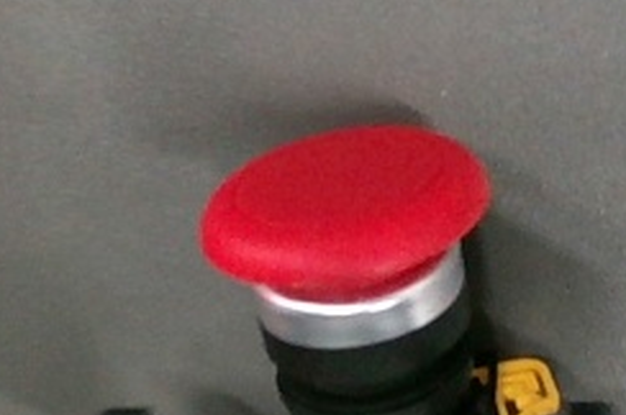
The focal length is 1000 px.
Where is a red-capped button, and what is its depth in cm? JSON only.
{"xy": [345, 213], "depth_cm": 12.1}
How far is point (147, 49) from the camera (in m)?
0.149
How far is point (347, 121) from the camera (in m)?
0.149
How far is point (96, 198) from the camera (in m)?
0.158
